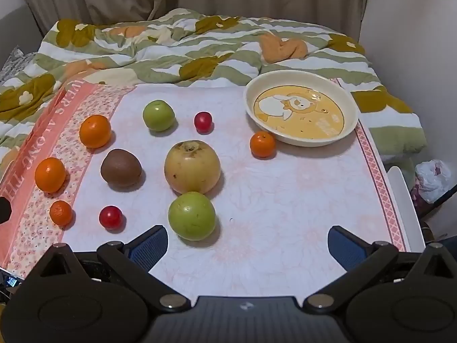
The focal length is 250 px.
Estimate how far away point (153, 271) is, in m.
0.263
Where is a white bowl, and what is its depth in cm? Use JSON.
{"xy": [276, 78], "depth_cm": 46.8}
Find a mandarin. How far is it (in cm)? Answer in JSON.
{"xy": [95, 130], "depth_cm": 35.4}
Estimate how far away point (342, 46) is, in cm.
101.8
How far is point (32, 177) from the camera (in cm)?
33.7
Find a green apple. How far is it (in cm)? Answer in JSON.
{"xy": [192, 214], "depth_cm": 26.3}
